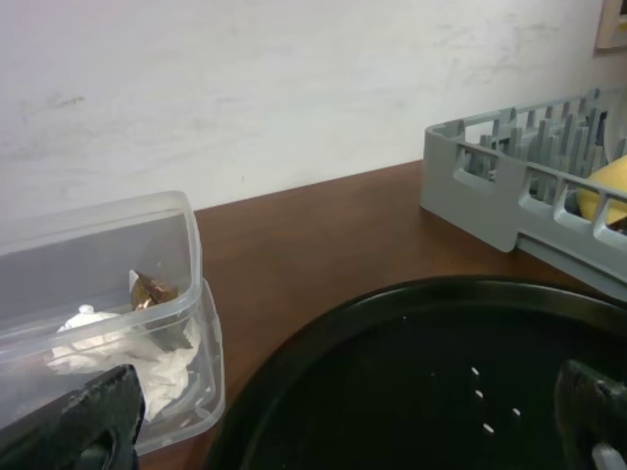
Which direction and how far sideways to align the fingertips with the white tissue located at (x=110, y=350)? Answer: Something like 5.3 inches left.
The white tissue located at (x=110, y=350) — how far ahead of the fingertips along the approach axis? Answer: About 4.4 inches.
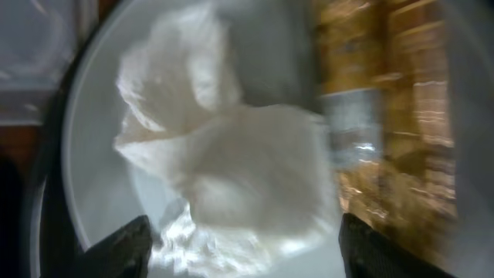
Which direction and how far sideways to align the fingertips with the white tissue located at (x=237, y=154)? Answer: Something like 0.1 inches left.
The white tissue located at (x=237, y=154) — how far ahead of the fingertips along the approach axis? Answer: About 0.4 inches.
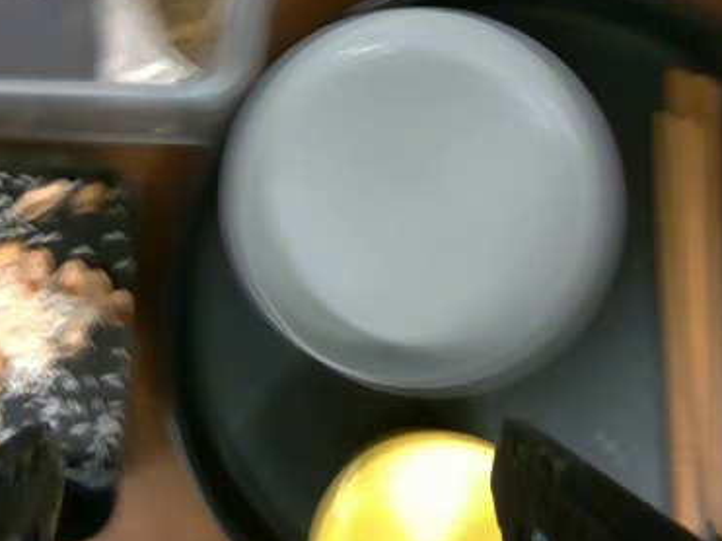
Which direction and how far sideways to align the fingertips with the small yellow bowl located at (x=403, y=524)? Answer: Something like 2.6 inches right.
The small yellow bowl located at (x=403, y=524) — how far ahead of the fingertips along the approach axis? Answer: About 6.3 inches.
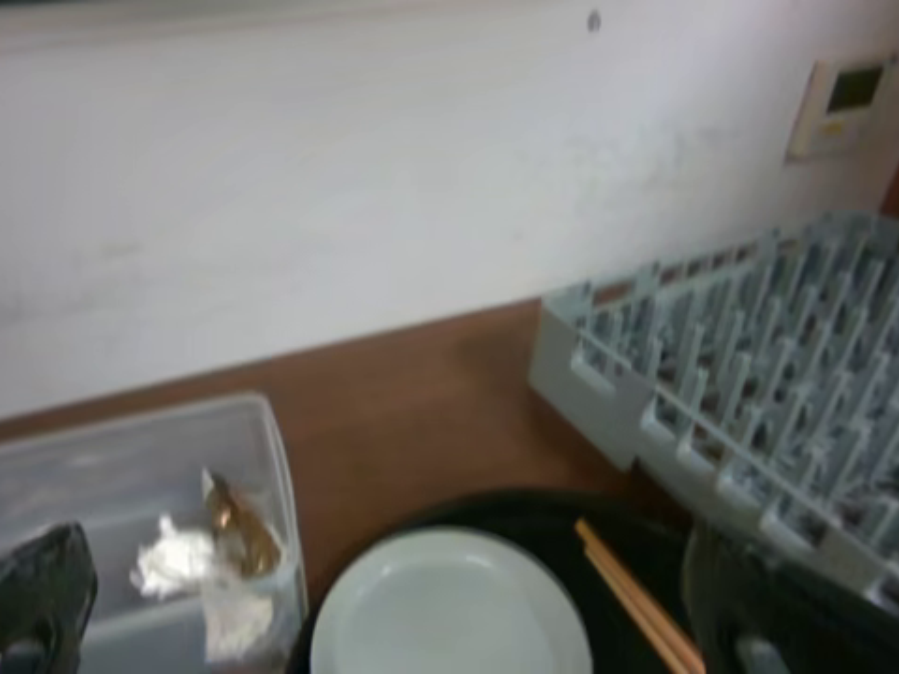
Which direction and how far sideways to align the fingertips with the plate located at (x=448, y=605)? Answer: Something like 1.6 inches right.
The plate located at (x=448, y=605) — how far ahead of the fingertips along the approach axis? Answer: About 9.8 inches.
